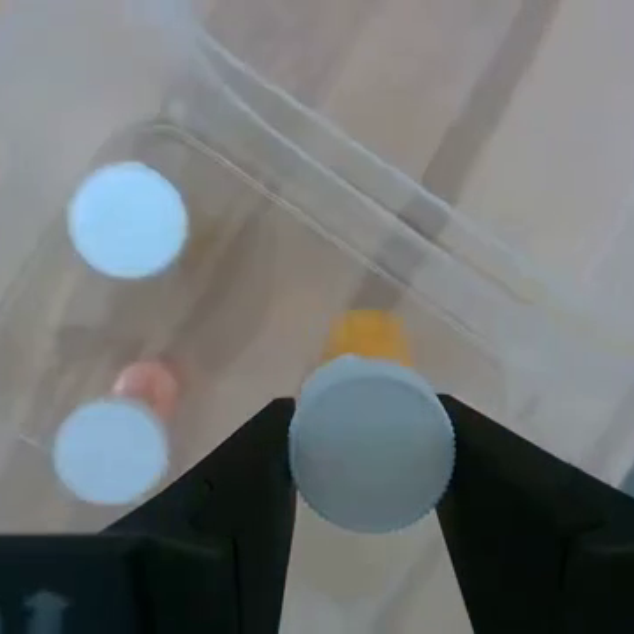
Is the white cap small enough across to fit a 5 cm opening?
Yes.
